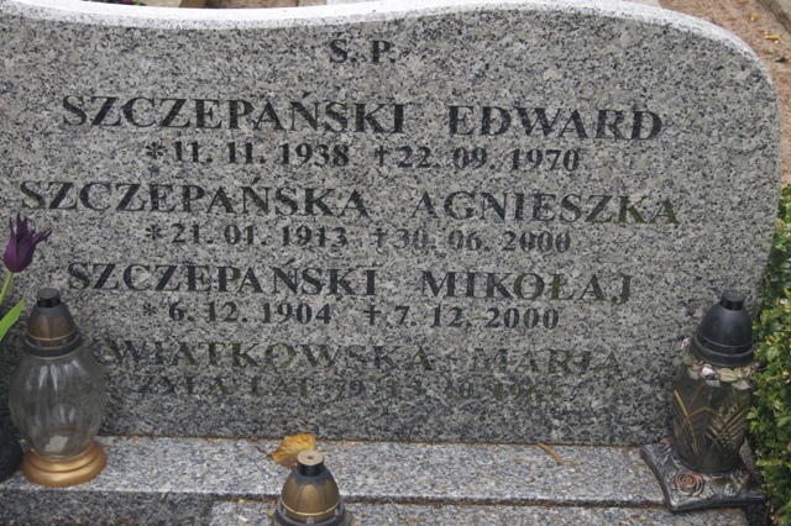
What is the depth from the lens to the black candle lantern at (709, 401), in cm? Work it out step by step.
Opposite edges: (725, 291), (737, 505)
Physical size across the line of sight ≈ 29.5 cm
Apparent size = √((737 − 725)² + (505 − 291)²) = 214 px
Focal length ≈ 1320 px
Distance = focal length × physical size / apparent size = 1320 × 29.5 / 214 = 182.0 cm
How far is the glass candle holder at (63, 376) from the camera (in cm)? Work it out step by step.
Opposite edges: (57, 290), (57, 487)
Physical size across the line of sight ≈ 27.3 cm
Apparent size = 487 − 290 = 197 px
Distance = focal length × physical size / apparent size = 1320 × 27.3 / 197 = 182.9 cm
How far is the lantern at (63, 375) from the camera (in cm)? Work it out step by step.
Opposite edges: (52, 288), (52, 487)
Physical size across the line of sight ≈ 27.5 cm
Apparent size = 487 − 288 = 199 px
Distance = focal length × physical size / apparent size = 1320 × 27.5 / 199 = 182.4 cm
